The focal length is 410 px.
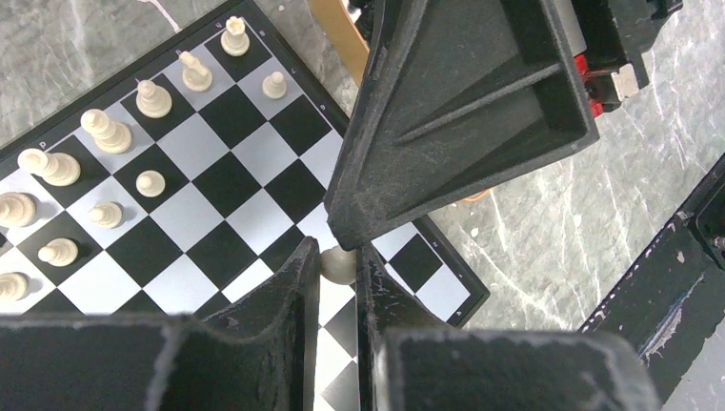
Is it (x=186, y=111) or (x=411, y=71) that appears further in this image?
(x=186, y=111)

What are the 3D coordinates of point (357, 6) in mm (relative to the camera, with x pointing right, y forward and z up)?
(-4, 311, 152)

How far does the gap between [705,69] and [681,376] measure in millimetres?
313

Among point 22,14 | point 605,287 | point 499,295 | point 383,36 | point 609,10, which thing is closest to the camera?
point 609,10

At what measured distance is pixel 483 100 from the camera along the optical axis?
11.2 cm

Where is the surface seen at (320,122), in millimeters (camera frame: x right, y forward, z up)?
(-29, 284, 57)

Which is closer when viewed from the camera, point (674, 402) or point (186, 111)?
point (186, 111)

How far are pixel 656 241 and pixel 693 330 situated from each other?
0.094 m

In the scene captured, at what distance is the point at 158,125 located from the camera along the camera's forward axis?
0.252 m

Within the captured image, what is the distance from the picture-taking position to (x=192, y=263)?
0.834 ft

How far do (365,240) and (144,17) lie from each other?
0.244 m

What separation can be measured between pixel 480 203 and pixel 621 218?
0.153 m

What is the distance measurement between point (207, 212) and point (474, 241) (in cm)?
20.6

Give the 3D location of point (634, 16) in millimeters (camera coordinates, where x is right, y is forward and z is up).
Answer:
(71, 107, 49)

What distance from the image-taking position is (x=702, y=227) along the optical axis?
0.403 m

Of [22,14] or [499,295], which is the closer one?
[22,14]

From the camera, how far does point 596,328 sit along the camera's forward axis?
368mm

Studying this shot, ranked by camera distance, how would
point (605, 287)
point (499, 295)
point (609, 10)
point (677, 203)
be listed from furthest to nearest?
1. point (677, 203)
2. point (605, 287)
3. point (499, 295)
4. point (609, 10)

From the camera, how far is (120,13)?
0.263 meters

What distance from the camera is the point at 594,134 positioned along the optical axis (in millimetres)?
111

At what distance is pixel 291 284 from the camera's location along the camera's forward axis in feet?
0.328

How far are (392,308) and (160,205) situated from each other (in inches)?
8.30

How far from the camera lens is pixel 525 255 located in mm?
350
